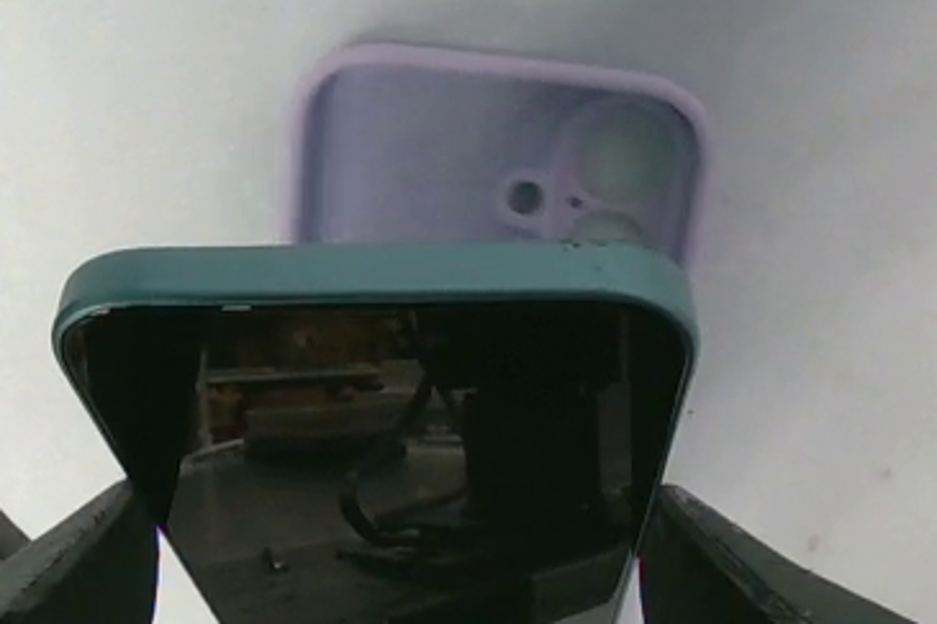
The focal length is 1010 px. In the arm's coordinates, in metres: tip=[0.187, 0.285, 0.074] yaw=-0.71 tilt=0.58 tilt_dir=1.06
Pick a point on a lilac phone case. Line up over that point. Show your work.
Lilac phone case: at (424, 145)
Where the gripper would land: (401, 502)
Offset right in the image ~ -0.002 m
Offset up in the image ~ 0.047 m
Image right, in the arm's axes = (cos(yaw), sin(yaw)) = (cos(-0.71), sin(-0.71)) = (0.758, -0.652)
Image up, in the arm's axes = (-sin(yaw), cos(yaw)) = (0.652, 0.758)
Move = offset right * image right + offset up * image up = -0.002 * (0.758, -0.652) + 0.047 * (0.652, 0.758) = (0.029, 0.037) m
Target = tip + move = (0.187, 0.285) + (0.029, 0.037) = (0.216, 0.322) m
Distance to move = sqrt(0.029**2 + 0.037**2) = 0.047 m
Lined up already (within 0.02 m)? 0.047 >= 0.02, so no
